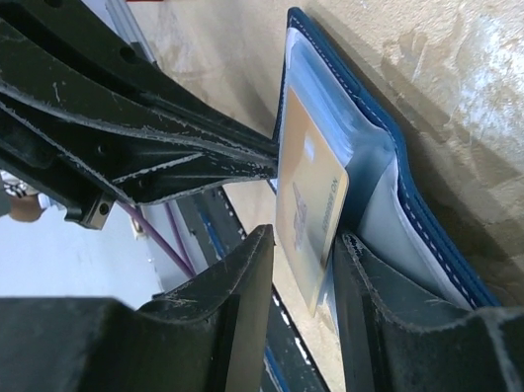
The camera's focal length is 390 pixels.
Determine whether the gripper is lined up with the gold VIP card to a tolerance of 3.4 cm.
yes

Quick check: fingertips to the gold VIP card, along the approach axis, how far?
1.3 cm

